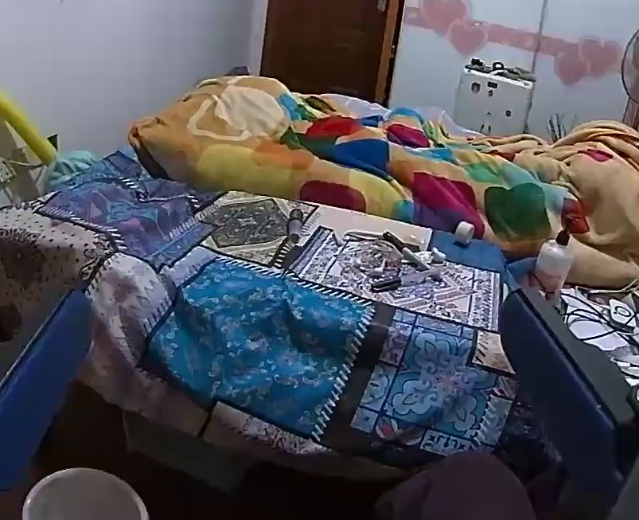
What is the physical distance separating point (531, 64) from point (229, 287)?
7.641ft

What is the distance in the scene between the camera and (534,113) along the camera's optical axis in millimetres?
2376

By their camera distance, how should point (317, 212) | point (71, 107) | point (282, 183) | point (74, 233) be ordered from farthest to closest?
1. point (71, 107)
2. point (282, 183)
3. point (317, 212)
4. point (74, 233)

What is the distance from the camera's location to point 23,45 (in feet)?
4.008

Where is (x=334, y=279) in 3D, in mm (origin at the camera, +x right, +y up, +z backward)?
(22, -30, -724)

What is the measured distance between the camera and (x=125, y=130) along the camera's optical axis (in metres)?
1.997

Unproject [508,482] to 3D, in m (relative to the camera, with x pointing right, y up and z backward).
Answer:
(0.183, -0.227, -0.423)

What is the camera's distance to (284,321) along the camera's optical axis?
654 millimetres

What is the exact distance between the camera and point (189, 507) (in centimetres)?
82.2

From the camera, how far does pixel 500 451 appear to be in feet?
1.919

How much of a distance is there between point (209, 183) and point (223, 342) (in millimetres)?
483

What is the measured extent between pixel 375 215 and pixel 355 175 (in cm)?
12.4

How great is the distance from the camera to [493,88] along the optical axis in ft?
6.812

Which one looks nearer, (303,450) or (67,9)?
(303,450)

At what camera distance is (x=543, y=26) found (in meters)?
2.202

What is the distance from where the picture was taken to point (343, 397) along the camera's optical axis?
0.621 metres

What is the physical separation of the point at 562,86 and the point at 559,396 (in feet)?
8.970

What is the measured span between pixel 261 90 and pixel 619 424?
49.36 inches

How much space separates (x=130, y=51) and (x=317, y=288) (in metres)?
1.663

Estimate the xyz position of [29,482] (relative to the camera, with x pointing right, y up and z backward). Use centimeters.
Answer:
(-54.2, -47.1, -76.5)

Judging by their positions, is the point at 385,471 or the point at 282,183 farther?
the point at 282,183

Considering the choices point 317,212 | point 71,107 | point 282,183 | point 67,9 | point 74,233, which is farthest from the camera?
point 71,107

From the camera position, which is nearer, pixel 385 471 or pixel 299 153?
pixel 385 471
